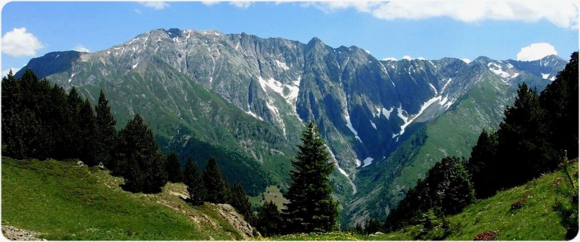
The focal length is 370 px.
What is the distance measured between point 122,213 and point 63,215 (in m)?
8.76

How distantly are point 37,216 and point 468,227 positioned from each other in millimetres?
43619

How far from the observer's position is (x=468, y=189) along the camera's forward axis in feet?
143

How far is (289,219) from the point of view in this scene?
49.4 metres

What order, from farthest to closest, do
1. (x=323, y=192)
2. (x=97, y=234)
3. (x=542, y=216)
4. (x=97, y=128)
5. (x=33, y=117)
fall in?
(x=97, y=128) > (x=33, y=117) > (x=323, y=192) > (x=97, y=234) > (x=542, y=216)

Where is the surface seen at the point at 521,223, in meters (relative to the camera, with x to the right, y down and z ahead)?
(15.69, 6.94, 25.27)

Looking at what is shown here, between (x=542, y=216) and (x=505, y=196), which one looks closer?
(x=542, y=216)

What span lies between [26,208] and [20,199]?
2.47m

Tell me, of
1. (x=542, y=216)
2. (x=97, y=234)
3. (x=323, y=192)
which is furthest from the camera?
(x=323, y=192)

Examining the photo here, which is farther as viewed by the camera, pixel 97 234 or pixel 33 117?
pixel 33 117

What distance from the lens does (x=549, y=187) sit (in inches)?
1243

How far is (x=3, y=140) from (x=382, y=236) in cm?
5660

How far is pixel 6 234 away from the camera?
32.7m

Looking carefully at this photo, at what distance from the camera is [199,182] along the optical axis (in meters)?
73.4

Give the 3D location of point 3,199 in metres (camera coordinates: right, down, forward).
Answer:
(-31.97, 8.79, 41.66)

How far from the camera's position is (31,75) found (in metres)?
72.5

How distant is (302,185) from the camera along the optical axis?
165 feet

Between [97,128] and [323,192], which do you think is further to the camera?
[97,128]

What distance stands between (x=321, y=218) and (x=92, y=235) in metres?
25.6

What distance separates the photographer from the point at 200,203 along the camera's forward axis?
73.1 m

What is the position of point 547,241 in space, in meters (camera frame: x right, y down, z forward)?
(14.54, 6.81, 21.05)

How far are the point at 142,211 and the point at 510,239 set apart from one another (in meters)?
47.7

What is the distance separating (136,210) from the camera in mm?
54281
